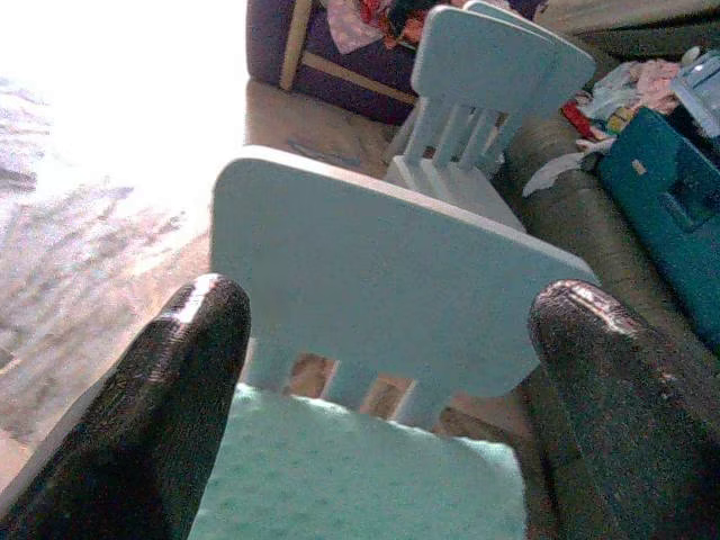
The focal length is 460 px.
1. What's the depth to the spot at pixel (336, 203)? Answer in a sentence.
Relative to the camera, the spot at pixel (336, 203) sits at a depth of 38.8 centimeters.
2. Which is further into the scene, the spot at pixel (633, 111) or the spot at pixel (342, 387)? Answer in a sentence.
In terms of distance to the camera, between the spot at pixel (633, 111) and the spot at pixel (342, 387) the larger belongs to the spot at pixel (633, 111).
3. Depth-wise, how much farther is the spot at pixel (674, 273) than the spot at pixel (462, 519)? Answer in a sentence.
Seen from the camera, the spot at pixel (674, 273) lies further off than the spot at pixel (462, 519) by about 44.2 centimeters.
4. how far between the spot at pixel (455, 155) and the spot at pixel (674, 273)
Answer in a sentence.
Between the spot at pixel (455, 155) and the spot at pixel (674, 273), the distance is 65.5 centimeters.
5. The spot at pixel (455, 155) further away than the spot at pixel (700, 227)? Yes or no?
yes
